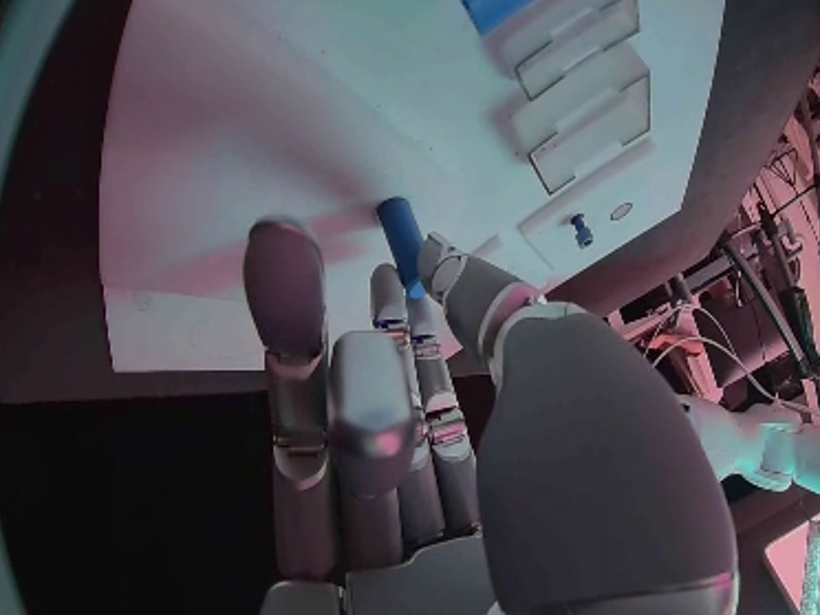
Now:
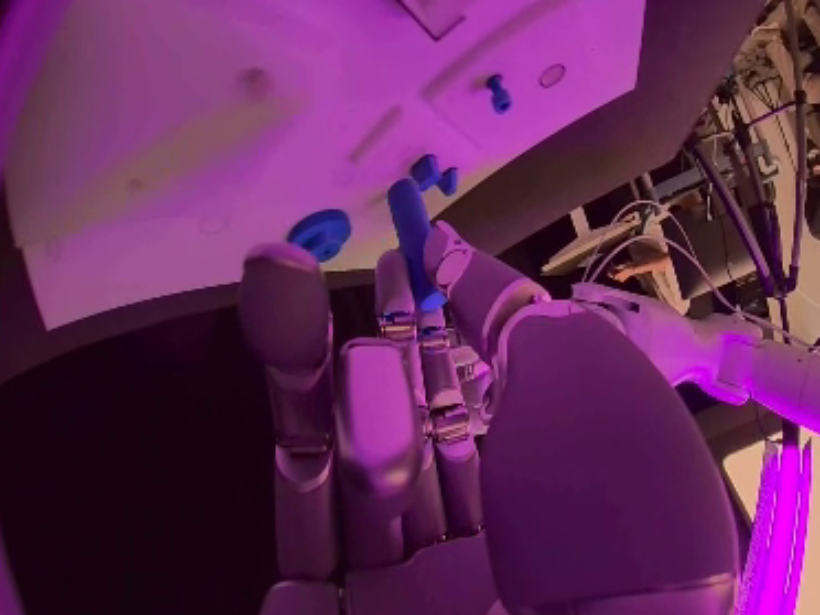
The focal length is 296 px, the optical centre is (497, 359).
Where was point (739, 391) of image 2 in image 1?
[781, 477]
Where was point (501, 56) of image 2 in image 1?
[587, 200]
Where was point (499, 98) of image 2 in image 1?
[583, 236]
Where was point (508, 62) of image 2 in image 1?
[591, 205]
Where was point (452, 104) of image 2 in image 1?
[541, 237]
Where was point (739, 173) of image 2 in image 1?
[765, 256]
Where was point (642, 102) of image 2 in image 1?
[684, 217]
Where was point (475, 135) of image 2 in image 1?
[551, 260]
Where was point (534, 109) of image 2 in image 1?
[602, 238]
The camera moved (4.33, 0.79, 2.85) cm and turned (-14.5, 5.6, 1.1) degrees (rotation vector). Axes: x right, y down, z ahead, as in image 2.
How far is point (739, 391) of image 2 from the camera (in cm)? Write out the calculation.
Same point in image 1: (781, 477)
Lens distortion: too large to triangulate
Depth by eye ≈ 39.0 cm
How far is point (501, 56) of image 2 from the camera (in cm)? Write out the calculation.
Same point in image 1: (587, 200)
Lens distortion: too large to triangulate
Depth by eye ≈ 15.1 cm
